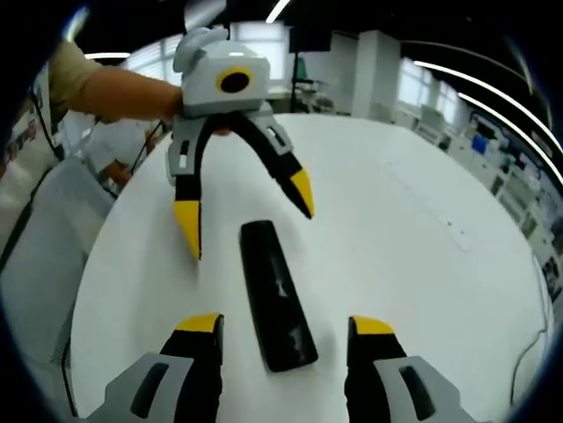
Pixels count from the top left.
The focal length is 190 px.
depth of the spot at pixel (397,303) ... 6in.
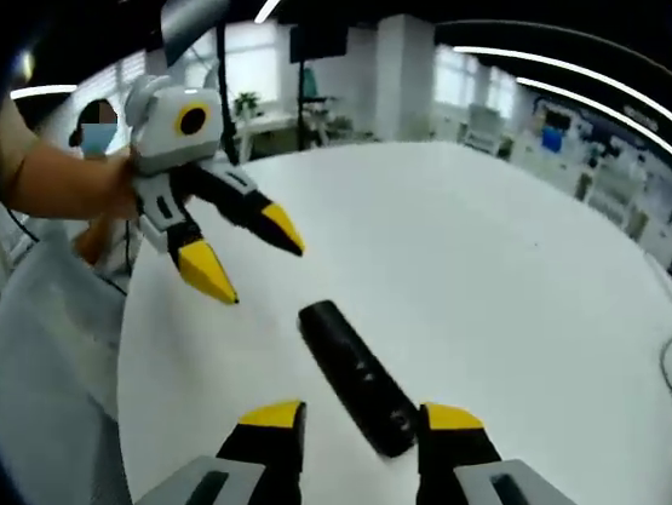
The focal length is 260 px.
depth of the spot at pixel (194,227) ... 6in.
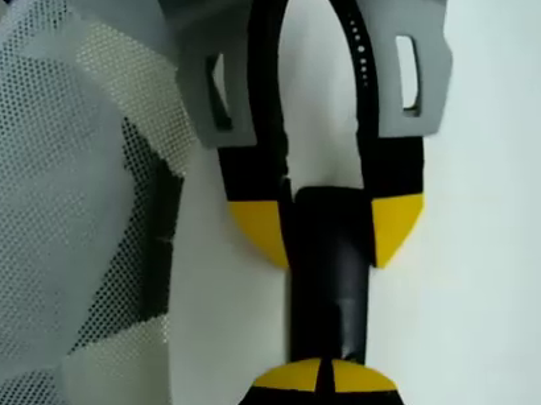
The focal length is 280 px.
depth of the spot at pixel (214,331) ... 6in.
